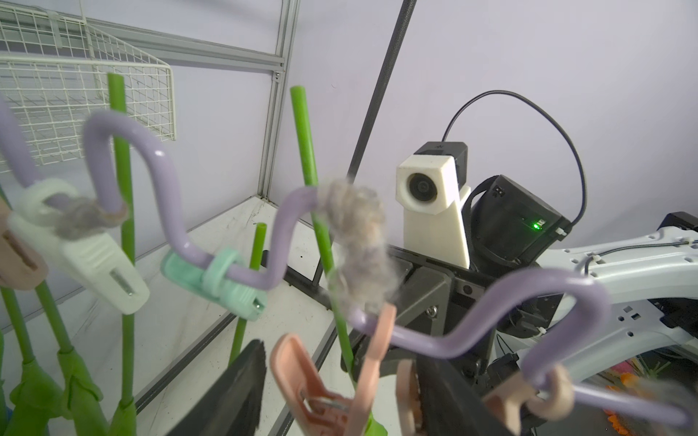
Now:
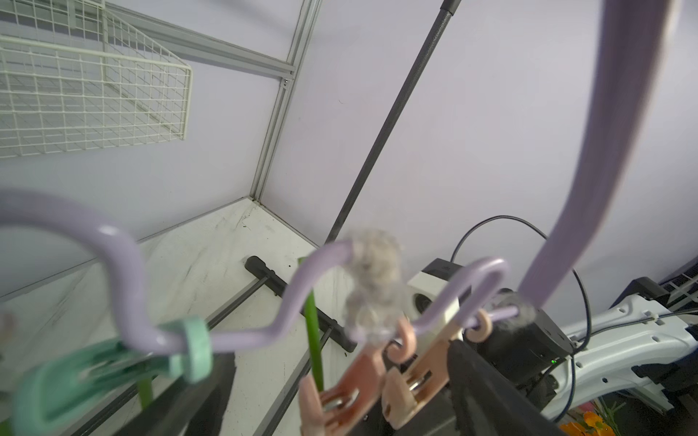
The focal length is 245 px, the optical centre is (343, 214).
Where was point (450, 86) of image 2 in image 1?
[443, 51]
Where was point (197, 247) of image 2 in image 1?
[211, 248]
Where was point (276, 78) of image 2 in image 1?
[267, 72]
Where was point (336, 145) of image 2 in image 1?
[334, 131]
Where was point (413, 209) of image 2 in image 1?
hidden
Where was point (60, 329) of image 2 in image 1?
[92, 333]
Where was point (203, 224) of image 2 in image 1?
[215, 226]
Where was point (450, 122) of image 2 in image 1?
[447, 90]
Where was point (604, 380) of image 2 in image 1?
[630, 334]
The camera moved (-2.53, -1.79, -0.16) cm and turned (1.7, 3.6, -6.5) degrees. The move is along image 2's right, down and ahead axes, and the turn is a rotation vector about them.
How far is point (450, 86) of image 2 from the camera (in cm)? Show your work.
In image 1: (443, 51)
Lens distortion: small, but non-square pixels can throw off triangulation
Depth by eye ≈ 56.5 cm
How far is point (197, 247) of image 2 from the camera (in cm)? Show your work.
In image 1: (211, 248)
Lens distortion: small
Corrected for the turn = (211, 248) rotated by (-1.7, -3.6, 6.5) degrees = (186, 240)
Disparity in x = 186 − 197 = -11 px
Pixels from centre = 186 − 343 = -157 px
Depth = (focal length × move right − pixels from centre × move ahead) ÷ disparity = (245 × (-2.53) − (-157) × (-0.16)) ÷ (-11) = (-619.85 − 25.12) ÷ (-11) = -644.97 ÷ (-11) = 58.6 cm
